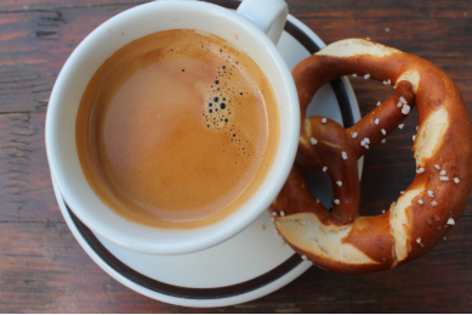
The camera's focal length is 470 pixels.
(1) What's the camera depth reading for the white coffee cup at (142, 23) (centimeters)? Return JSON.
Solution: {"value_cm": 18.8}
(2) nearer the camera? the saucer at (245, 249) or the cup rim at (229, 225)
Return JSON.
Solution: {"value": "cup rim"}
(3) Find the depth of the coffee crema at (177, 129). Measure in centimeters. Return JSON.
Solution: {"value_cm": 20.3}
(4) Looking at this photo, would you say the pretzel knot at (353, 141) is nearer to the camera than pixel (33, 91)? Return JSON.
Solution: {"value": true}
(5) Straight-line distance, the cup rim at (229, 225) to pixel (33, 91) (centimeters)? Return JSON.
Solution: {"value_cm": 15.8}
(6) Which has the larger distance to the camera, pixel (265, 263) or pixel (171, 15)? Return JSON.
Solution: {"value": "pixel (265, 263)"}
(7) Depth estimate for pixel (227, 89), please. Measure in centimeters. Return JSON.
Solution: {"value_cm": 21.0}
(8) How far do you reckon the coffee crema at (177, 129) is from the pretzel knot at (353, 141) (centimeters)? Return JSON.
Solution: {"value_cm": 7.9}
